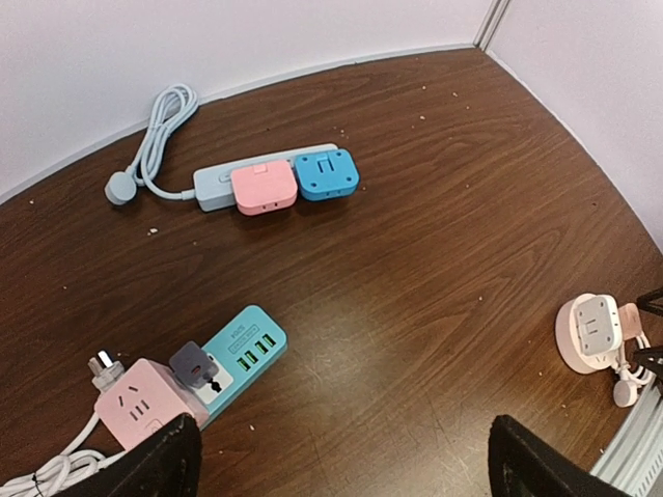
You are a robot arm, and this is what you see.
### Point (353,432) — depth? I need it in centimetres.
29.5 centimetres

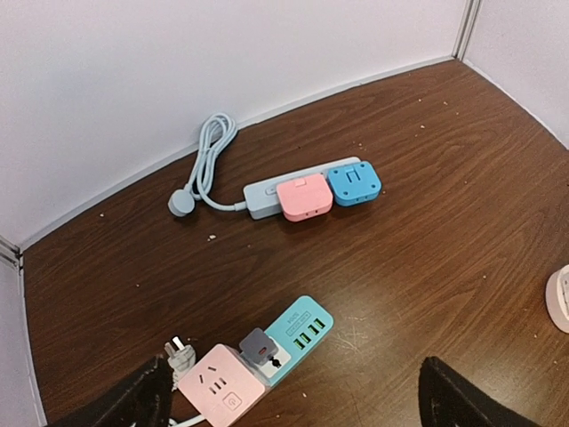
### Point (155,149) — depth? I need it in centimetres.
47.3 centimetres

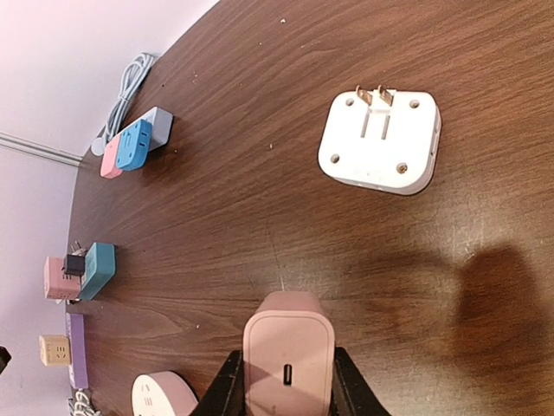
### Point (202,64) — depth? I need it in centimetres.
32.9 centimetres

